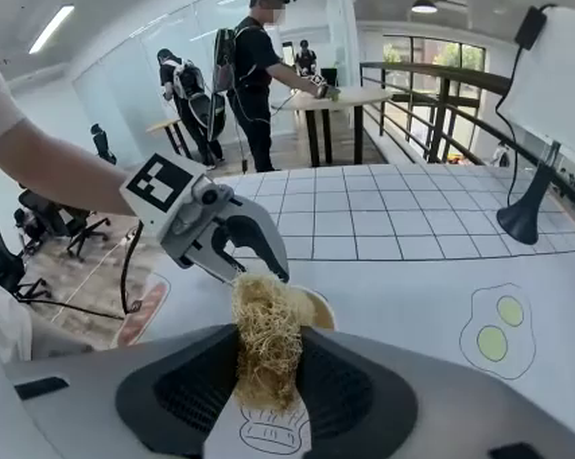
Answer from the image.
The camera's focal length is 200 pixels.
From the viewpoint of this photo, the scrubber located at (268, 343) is 3.7 in away.
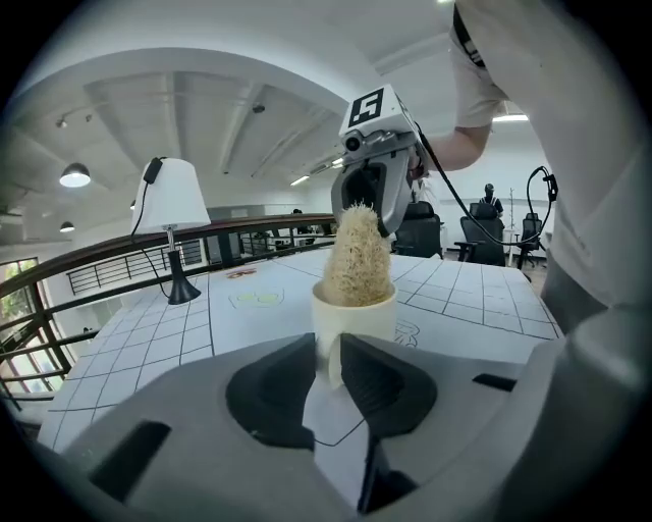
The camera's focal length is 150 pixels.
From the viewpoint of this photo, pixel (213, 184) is 176.2 in away.
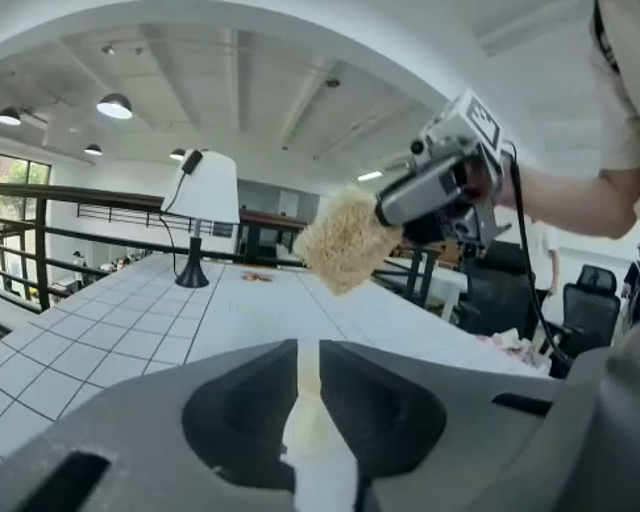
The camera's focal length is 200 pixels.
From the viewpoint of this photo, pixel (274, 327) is 16.5 in away.
